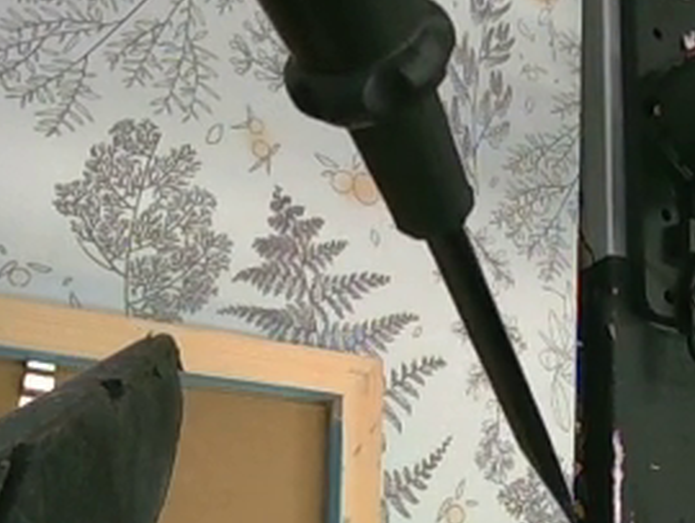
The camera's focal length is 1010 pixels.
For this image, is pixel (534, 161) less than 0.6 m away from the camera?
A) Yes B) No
A
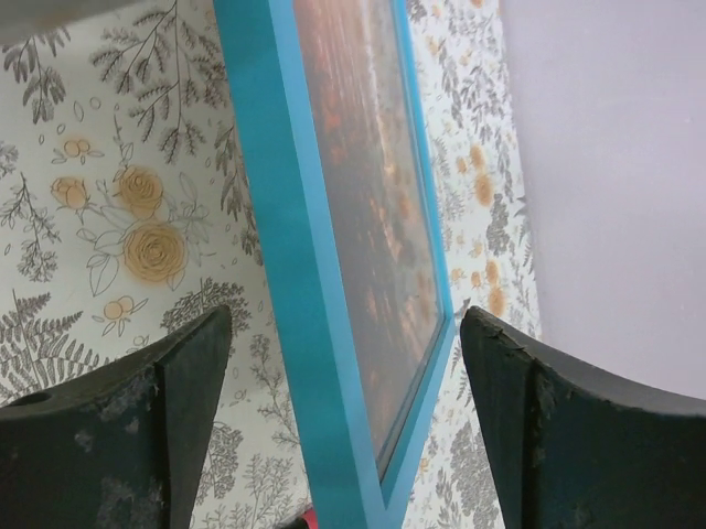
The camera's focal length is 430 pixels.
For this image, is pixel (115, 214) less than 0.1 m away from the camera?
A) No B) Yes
A
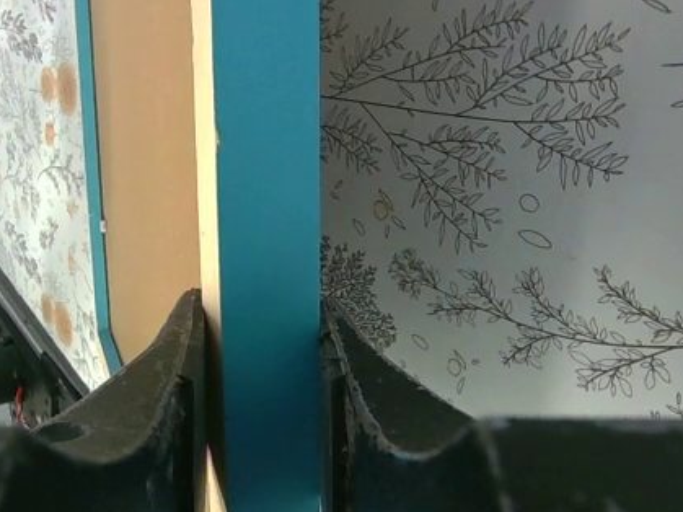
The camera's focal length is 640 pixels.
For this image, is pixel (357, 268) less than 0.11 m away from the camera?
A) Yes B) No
B
